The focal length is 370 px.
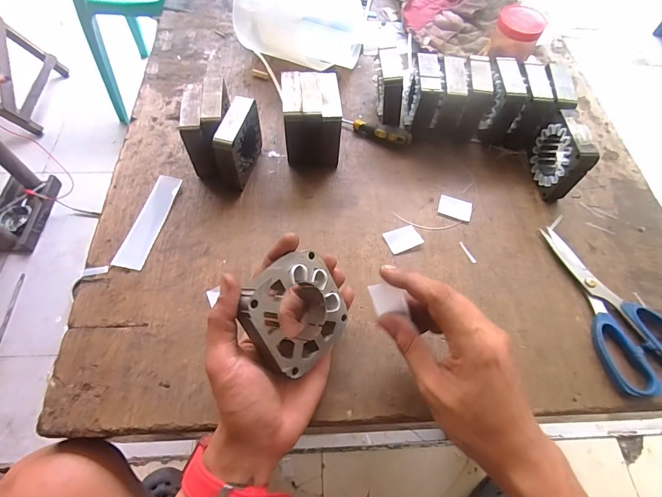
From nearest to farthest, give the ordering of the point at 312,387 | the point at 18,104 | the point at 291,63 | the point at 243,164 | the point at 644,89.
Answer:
the point at 312,387, the point at 243,164, the point at 291,63, the point at 18,104, the point at 644,89

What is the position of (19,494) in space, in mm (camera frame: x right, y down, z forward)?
(-242, 191, 288)

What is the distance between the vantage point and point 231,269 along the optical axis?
38.3 centimetres

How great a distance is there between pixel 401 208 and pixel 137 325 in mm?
297

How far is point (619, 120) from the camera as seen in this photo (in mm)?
1951

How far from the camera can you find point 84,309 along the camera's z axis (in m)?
0.357

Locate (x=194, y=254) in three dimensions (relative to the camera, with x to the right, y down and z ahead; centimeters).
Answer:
(-14.3, 0.6, 38.9)

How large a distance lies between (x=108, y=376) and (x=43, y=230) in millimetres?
1070

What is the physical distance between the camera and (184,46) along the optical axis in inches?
21.65

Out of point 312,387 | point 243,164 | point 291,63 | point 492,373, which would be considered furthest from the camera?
point 291,63

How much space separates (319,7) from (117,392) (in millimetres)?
588

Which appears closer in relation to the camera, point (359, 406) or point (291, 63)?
point (359, 406)

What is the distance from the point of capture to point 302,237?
0.400 meters

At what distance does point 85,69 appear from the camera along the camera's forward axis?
5.017ft

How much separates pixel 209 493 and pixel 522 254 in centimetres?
36.5

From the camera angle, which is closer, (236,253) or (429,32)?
(236,253)

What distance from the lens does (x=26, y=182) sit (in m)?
1.159

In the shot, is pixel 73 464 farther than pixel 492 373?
Yes

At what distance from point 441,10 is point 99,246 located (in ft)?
1.949

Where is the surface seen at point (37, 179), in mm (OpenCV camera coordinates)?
(-930, -219, 1176)

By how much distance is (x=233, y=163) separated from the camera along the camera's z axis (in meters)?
0.385

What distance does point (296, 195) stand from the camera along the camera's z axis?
430 mm

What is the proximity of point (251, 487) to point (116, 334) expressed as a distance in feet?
0.613
